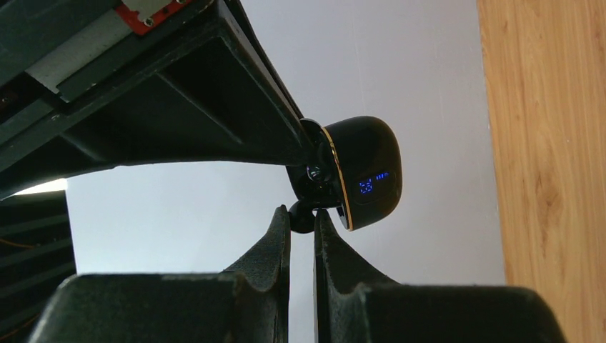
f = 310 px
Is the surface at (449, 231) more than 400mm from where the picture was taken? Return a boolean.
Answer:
True
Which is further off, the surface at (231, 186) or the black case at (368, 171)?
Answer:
The surface at (231, 186) lies farther out.
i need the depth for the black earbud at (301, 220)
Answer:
The camera is 11.9cm from the black earbud at (301, 220).
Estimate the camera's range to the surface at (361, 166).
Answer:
Maybe 12.5cm.
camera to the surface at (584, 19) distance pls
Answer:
The camera is 34.6cm from the surface at (584, 19).
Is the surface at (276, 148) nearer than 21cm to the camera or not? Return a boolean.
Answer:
True
